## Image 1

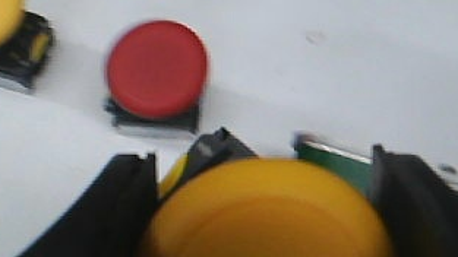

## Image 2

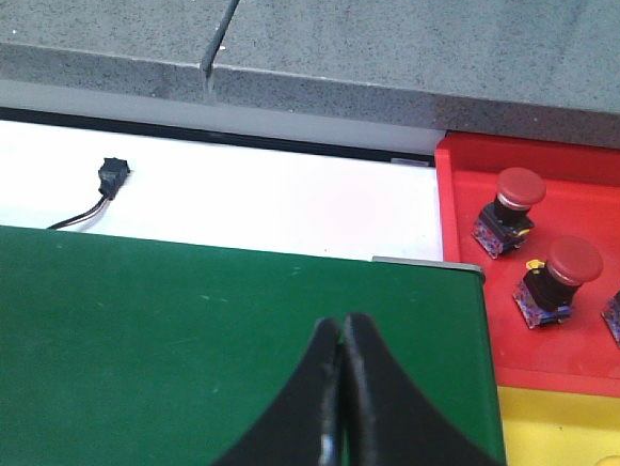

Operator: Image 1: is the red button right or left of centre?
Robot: left
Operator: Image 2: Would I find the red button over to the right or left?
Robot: right
